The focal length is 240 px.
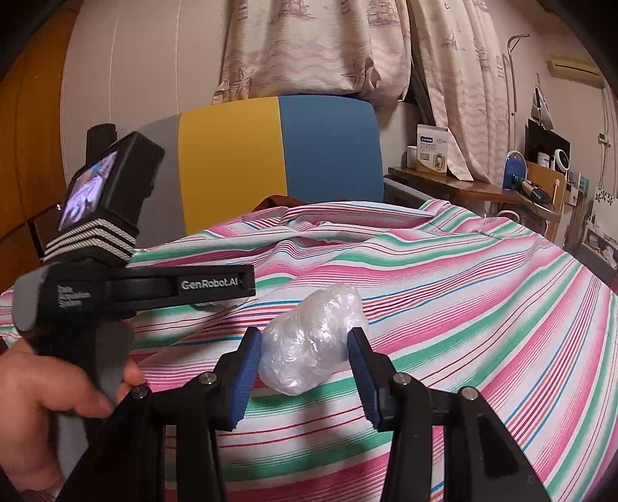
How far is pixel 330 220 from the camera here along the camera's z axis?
38.2 centimetres

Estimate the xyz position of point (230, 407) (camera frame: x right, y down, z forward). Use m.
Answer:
(-0.024, 0.046, 0.067)

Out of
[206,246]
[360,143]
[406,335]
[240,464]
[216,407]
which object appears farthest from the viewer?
[360,143]

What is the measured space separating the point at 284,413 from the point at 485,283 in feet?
0.882

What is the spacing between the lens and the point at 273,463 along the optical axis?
0.331ft

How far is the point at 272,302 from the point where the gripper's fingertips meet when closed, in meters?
0.080

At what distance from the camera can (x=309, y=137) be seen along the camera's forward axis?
2.427 ft

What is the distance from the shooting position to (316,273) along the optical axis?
23.8 centimetres

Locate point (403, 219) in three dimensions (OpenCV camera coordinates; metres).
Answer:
(0.212, -0.106, 0.463)

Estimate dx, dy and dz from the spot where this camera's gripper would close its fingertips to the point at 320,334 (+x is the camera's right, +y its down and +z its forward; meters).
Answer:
(0.007, -0.005, -0.015)

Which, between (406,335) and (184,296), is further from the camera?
(406,335)

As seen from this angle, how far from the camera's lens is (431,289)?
0.235 meters

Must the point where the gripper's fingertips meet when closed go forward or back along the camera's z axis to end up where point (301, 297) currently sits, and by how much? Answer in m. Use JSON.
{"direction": "forward", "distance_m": 0.081}

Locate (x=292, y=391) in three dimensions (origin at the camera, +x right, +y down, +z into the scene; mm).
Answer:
(-6, 64, 113)

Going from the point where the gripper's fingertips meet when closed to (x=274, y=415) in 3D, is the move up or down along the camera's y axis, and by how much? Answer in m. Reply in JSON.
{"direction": "down", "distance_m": 0.056}

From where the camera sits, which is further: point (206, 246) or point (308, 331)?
point (206, 246)

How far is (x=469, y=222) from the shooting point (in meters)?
0.465

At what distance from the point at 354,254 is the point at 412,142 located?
1.179 m

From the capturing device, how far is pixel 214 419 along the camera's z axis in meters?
0.062

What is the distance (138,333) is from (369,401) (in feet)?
0.717

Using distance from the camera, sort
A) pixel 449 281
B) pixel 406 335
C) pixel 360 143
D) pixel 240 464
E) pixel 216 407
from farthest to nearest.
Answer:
pixel 360 143 > pixel 449 281 > pixel 406 335 > pixel 240 464 > pixel 216 407

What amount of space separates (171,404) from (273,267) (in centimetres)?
20.6

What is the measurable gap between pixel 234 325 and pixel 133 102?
1.265m

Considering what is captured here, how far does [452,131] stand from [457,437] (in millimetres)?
1292

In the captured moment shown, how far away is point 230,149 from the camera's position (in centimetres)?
71.0

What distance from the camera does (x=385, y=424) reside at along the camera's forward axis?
63 mm

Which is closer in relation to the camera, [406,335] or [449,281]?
[406,335]
